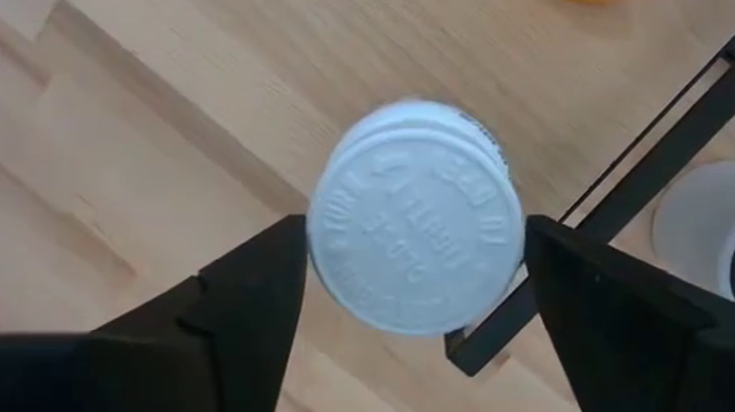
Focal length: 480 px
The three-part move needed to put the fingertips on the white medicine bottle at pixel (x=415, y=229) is 2 mm left, 6 mm up and 8 mm back.
